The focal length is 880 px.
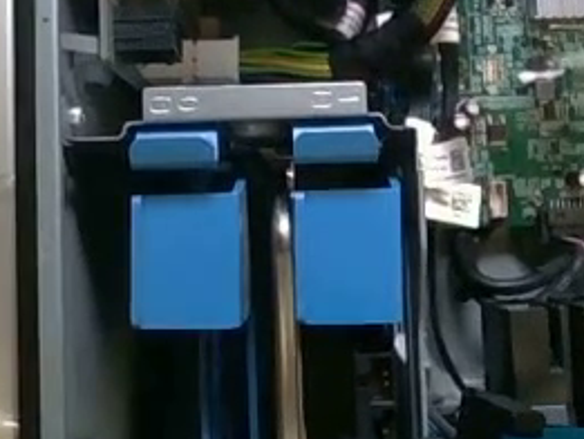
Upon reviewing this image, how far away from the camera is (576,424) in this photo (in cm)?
23.9

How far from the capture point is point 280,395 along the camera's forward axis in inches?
7.23

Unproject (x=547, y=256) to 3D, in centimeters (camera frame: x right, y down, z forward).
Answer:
(9.3, 1.3, 31.8)

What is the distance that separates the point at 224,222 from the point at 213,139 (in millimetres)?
17

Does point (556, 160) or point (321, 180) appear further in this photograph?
point (556, 160)

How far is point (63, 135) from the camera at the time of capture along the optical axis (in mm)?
167

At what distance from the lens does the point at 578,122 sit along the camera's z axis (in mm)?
313

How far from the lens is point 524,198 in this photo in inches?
12.36

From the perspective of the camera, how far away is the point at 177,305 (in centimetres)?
17.5

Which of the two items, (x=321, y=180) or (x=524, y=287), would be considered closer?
(x=321, y=180)

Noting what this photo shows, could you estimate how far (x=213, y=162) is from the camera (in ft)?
0.566

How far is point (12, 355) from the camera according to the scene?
1.118 ft

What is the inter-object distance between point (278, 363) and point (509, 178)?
6.29 inches

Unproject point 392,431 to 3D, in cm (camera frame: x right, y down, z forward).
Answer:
(2.0, 4.2, 18.1)

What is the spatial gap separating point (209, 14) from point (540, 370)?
16.2 centimetres

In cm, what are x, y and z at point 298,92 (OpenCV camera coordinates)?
(0.1, -2.6, 17.6)

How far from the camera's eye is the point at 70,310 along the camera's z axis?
168mm

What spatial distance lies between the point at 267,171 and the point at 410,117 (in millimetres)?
96

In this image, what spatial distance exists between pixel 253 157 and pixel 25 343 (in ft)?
0.187

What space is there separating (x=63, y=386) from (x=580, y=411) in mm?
143
